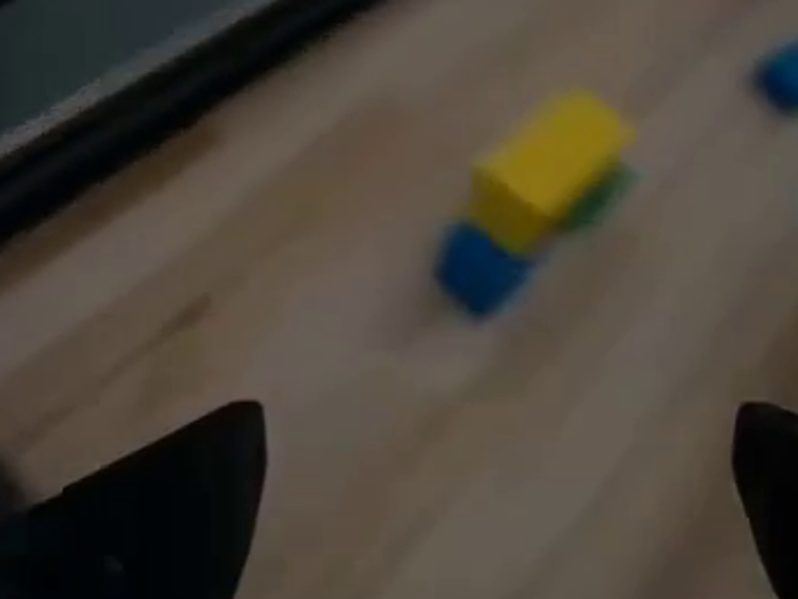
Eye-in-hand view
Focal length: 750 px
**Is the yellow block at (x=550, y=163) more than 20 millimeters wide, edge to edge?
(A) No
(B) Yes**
(B)

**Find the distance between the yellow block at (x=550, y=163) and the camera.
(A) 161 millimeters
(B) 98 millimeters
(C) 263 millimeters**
(C)

